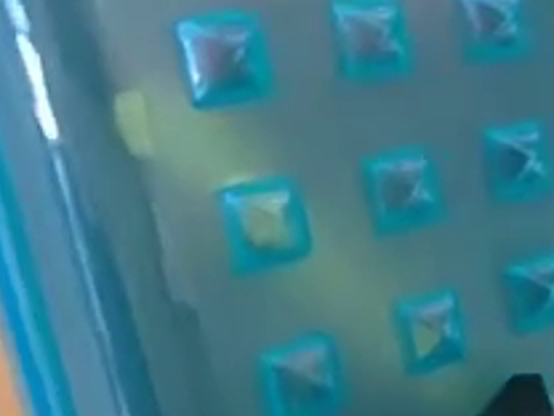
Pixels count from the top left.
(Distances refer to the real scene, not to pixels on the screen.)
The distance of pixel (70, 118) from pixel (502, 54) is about five centimetres.
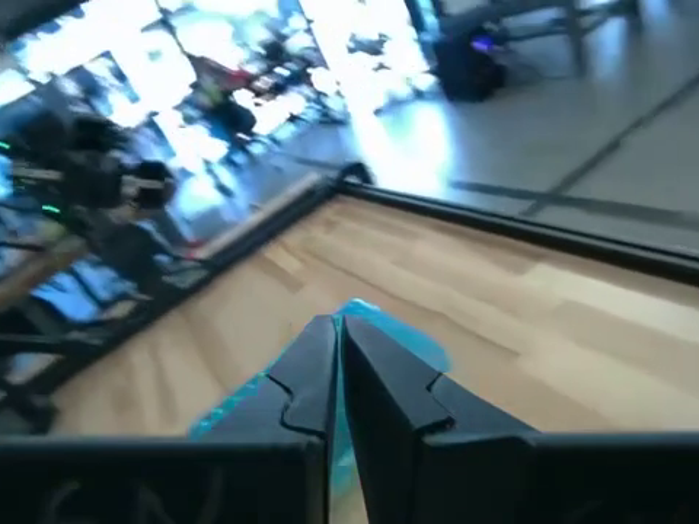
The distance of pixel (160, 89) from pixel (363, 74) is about one hundred seventy-seven centimetres.
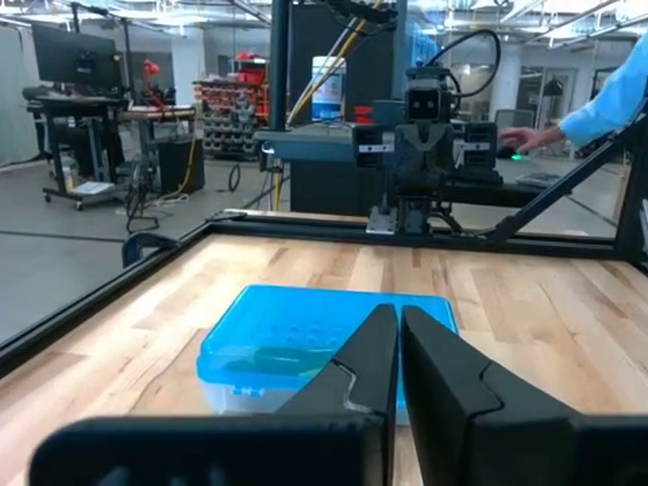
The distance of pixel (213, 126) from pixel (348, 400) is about five hundred thirty-two centimetres.
